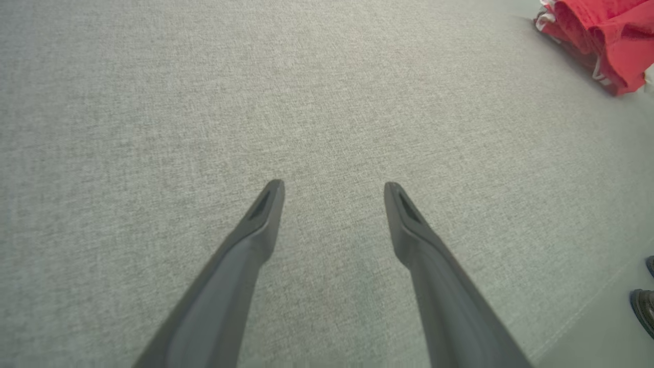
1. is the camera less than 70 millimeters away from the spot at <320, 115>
nope
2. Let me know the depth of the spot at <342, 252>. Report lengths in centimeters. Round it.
12 centimeters
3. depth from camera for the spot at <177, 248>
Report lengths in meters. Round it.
0.11 meters
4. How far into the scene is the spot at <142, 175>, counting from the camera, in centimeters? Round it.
12 centimeters
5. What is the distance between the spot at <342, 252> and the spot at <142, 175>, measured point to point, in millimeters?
103 millimeters
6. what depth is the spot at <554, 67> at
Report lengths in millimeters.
297 millimeters
